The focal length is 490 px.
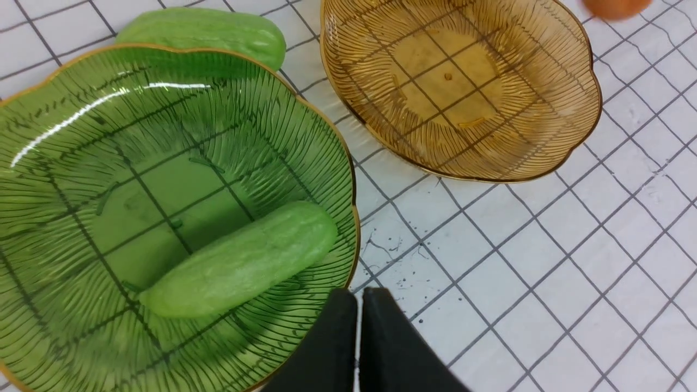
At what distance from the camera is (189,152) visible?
364 mm

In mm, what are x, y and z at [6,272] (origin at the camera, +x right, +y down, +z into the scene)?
(-207, 42, 296)

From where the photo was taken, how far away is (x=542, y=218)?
41.1 centimetres

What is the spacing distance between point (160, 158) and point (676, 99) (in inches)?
19.70

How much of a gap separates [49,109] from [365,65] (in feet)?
0.801

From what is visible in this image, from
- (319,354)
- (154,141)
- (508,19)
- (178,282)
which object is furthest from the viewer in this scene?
(508,19)

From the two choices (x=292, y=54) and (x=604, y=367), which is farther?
(x=292, y=54)

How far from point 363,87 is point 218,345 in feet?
0.786

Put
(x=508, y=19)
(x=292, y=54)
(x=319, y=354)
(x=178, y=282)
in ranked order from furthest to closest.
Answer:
(x=508, y=19), (x=292, y=54), (x=178, y=282), (x=319, y=354)

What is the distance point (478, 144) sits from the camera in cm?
42.8

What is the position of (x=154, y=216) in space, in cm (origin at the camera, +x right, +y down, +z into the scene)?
(-13.5, 1.0, 34.0)

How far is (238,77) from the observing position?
37.2 centimetres

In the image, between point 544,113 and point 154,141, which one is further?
point 544,113

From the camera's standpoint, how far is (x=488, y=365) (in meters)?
0.350

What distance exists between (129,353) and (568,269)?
1.070 ft

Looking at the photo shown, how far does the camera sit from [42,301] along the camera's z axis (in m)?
0.300

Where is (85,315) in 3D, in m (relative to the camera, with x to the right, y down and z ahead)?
(-0.163, 0.070, 0.305)

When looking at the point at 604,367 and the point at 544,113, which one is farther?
the point at 544,113

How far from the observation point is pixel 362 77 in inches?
16.84

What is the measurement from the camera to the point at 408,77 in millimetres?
442

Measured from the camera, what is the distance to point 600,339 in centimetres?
37.7

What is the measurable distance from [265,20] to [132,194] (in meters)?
0.164

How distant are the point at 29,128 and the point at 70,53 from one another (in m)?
0.085
